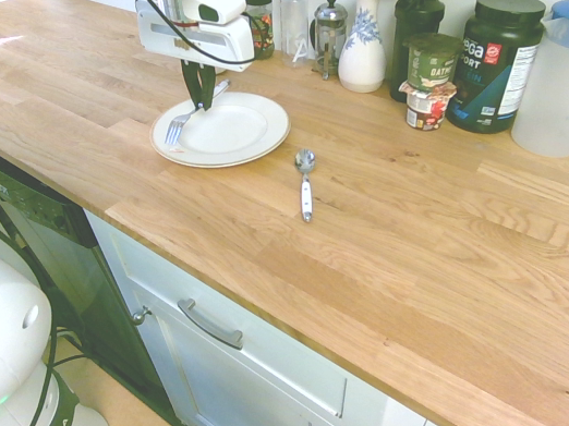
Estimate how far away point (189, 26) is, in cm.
64.4
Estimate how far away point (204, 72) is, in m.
0.708
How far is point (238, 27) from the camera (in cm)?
63.3
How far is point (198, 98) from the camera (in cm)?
75.2
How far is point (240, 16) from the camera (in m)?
0.647
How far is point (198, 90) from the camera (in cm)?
74.6
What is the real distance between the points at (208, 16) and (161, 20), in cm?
10.4
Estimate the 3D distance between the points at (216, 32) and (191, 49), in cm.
6.5
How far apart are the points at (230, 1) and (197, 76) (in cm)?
14.9
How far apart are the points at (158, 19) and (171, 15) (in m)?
0.059
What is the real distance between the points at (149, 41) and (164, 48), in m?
0.028
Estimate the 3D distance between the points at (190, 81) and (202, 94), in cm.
2.9
